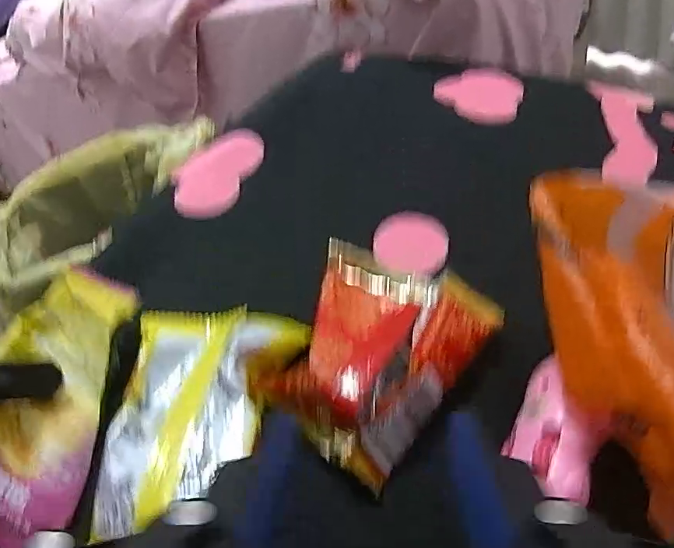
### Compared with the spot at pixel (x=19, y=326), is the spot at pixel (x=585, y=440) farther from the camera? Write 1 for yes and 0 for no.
0

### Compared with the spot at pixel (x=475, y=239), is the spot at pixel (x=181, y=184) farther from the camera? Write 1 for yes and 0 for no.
1

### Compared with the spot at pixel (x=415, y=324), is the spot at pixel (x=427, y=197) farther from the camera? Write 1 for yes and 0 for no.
1

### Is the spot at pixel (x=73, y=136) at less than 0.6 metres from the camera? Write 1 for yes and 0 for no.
0

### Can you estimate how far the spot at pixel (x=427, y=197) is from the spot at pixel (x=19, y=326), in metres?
approx. 0.229 metres

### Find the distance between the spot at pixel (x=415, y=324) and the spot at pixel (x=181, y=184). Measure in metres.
approx. 0.200 metres

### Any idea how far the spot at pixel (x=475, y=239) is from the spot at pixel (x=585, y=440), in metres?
approx. 0.133 metres

